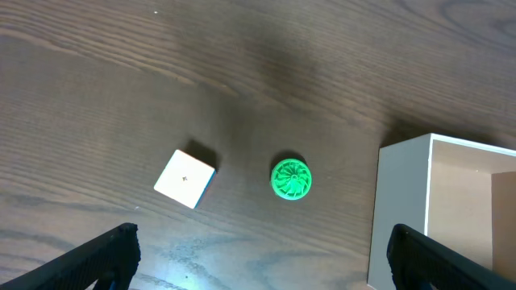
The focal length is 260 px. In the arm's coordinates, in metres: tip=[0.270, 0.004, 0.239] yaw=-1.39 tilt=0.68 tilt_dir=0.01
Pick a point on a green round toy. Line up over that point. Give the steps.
Green round toy: at (291, 176)
Going straight down, the gripper lands at: (231, 211)
Error right in the image ≈ 0.072 m
Error up in the image ≈ 0.044 m
Image right, in the arm's axes = (cos(yaw), sin(yaw)) = (cos(-1.39), sin(-1.39)) = (0.180, -0.984)
Image up, in the arm's axes = (-sin(yaw), cos(yaw)) = (0.984, 0.180)
Move = error right × image right + error up × image up = 0.072 × (0.180, -0.984) + 0.044 × (0.984, 0.180) = (0.056, -0.063) m
Target = tip + move = (0.270, 0.004) + (0.056, -0.063) = (0.326, -0.059) m
Length of the move = √(0.056² + (-0.063)²) = 0.084 m
Lined up before moving (within 0.02 m)? 0.084 ≥ 0.02, so no
